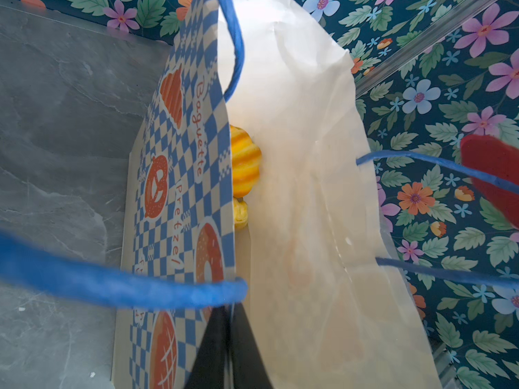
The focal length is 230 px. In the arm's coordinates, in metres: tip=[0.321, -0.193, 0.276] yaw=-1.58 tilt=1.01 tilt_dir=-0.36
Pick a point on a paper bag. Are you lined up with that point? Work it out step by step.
Paper bag: at (185, 189)
Where the gripper would land, going straight down: (229, 316)
Offset right in the picture ≈ -0.018 m
Offset up in the picture ≈ 0.057 m
Picture right, in the arm's axes = (cos(yaw), sin(yaw)) = (cos(-1.58), sin(-1.58)) = (-0.009, -1.000)
Picture up, in the arm's axes = (-sin(yaw), cos(yaw)) = (1.000, -0.009)
Move = offset right × picture right + offset up × picture up = -0.018 × (-0.009, -1.000) + 0.057 × (1.000, -0.009) = (0.057, 0.017) m
Goal = tip + move = (0.321, -0.193) + (0.057, 0.017) = (0.378, -0.176) m
Distance to move = √(0.057² + 0.017²) = 0.059 m
Lined up (within 0.02 m)? 0.059 ≥ 0.02, so no
